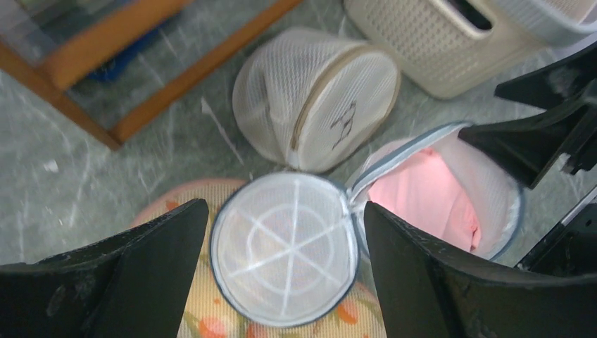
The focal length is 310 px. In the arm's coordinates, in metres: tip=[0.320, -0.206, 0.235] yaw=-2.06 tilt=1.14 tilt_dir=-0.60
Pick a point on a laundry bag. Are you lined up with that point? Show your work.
Laundry bag: at (317, 82)
Spot straight below the gripper: (253, 225)
Gap right in the picture ≈ 0.045 m
Gap up in the picture ≈ 0.122 m
Picture right, in the arm's axes = (cos(yaw), sin(yaw)) = (cos(-2.06), sin(-2.06)) = (-0.470, -0.883)
Picture up, in the arm's axes = (-sin(yaw), cos(yaw)) = (0.883, -0.470)
Move = gap right · picture right + gap up · picture up = 0.045 · (-0.470, -0.883) + 0.122 · (0.883, -0.470) = (0.087, -0.097) m
New position = tip + move = (0.320, -0.206) + (0.087, -0.097) = (0.407, -0.303) m
Distance to move = √(0.087² + (-0.097)²) = 0.130 m
Lined up (within 0.02 m)? 0.130 ≥ 0.02, so no
